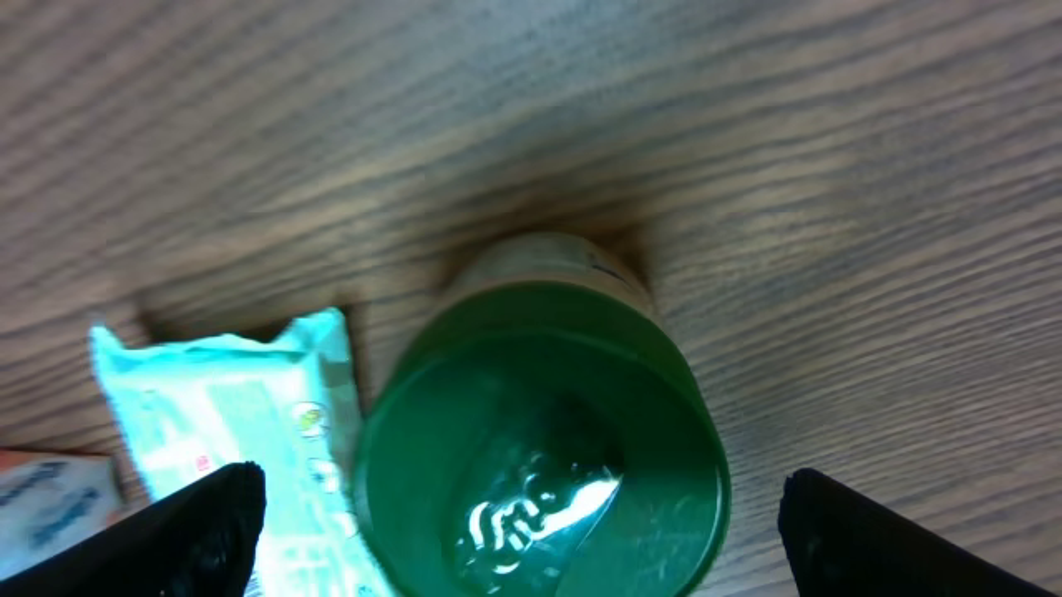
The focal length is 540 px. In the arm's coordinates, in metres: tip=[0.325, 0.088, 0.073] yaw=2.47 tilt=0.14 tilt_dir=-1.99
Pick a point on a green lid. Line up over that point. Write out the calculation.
Green lid: at (543, 478)
Spot straight below the gripper: (524, 494)
Offset right in the picture ≈ 0.003 m
Offset up in the picture ≈ 0.006 m
Picture right, in the arm's axes = (cos(yaw), sin(yaw)) = (cos(2.47), sin(2.47)) = (-0.783, 0.622)
Picture up, in the arm's axes = (-sin(yaw), cos(yaw)) = (-0.622, -0.783)
Move = offset right × picture right + offset up × picture up = 0.003 × (-0.783, 0.622) + 0.006 × (-0.622, -0.783) = (-0.006, -0.003) m
Goal = tip + move = (0.325, 0.088) + (-0.006, -0.003) = (0.319, 0.085) m
Distance to move = √((-0.006)² + (-0.003)²) = 0.007 m
Lined up to begin with (within 0.02 m)? 0.007 < 0.02, so yes
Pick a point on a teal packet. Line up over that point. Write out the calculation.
Teal packet: at (226, 398)
Spot straight below the gripper: (524, 494)
Offset right in the picture ≈ -0.089 m
Offset up in the picture ≈ -0.012 m (measured parallel to the ground, though from here the point appears above the landing spot)
Picture right, in the arm's axes = (cos(yaw), sin(yaw)) = (cos(2.47), sin(2.47)) = (-0.783, 0.622)
Picture up, in the arm's axes = (-sin(yaw), cos(yaw)) = (-0.622, -0.783)
Move = offset right × picture right + offset up × picture up = -0.089 × (-0.783, 0.622) + (-0.012) × (-0.622, -0.783) = (0.077, -0.046) m
Goal = tip + move = (0.325, 0.088) + (0.077, -0.046) = (0.402, 0.042) m
Distance to move = √(0.077² + (-0.046)²) = 0.090 m
Lined up to begin with (within 0.02 m)? 0.090 ≥ 0.02, so no
